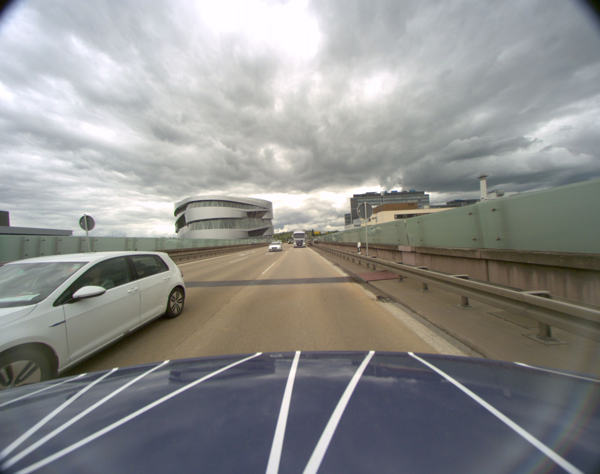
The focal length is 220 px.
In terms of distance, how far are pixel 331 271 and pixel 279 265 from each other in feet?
15.4

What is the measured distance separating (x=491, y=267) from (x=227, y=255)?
2458 cm

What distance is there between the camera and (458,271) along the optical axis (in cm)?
557

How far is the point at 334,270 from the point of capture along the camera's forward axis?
10.8 m

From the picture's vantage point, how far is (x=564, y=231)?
3.32m

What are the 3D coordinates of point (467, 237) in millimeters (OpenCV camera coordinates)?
(3990, 12, 5230)

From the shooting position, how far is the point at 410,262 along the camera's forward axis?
8.04m

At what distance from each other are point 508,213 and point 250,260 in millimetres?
16837

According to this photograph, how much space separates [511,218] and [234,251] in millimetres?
34982

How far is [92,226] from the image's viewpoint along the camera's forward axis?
10524 millimetres

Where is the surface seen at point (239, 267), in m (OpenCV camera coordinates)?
(-3.94, 1.98, 14.15)

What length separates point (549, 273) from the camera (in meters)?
3.43

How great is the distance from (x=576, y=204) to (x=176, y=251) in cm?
2214

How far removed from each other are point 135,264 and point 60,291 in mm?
1038

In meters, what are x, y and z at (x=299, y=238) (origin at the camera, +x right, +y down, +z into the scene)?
(-0.24, 0.31, 44.69)

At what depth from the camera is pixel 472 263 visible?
16.2 ft

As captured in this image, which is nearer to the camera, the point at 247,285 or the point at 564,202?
the point at 564,202

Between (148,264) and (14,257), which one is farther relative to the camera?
(14,257)

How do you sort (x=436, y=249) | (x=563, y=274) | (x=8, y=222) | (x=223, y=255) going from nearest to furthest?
(x=563, y=274) → (x=436, y=249) → (x=223, y=255) → (x=8, y=222)

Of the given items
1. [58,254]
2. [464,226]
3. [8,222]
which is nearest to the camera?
[464,226]

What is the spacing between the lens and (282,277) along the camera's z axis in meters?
9.90

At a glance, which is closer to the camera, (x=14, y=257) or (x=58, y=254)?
(x=14, y=257)

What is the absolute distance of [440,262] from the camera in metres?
6.28
